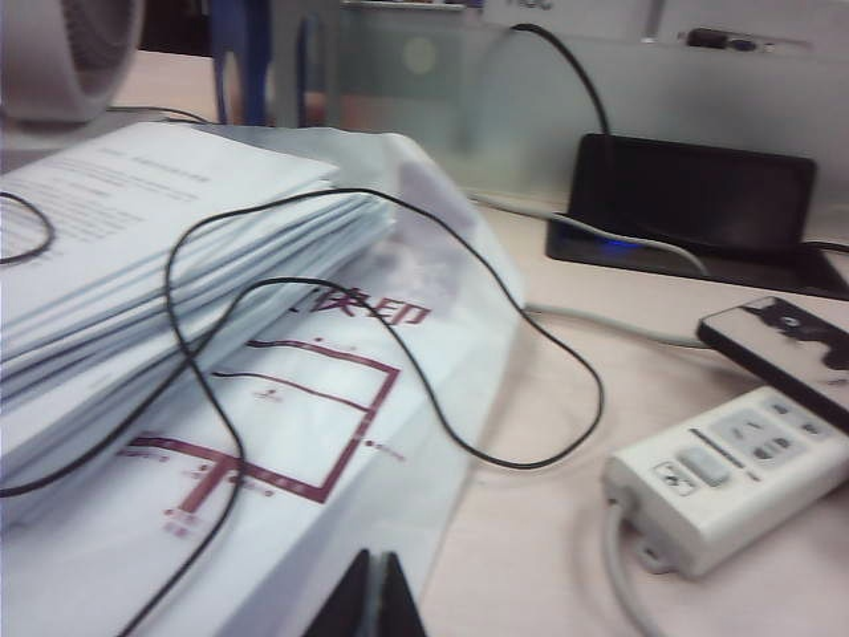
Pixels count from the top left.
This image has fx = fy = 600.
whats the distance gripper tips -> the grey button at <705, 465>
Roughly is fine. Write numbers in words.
twenty-three centimetres
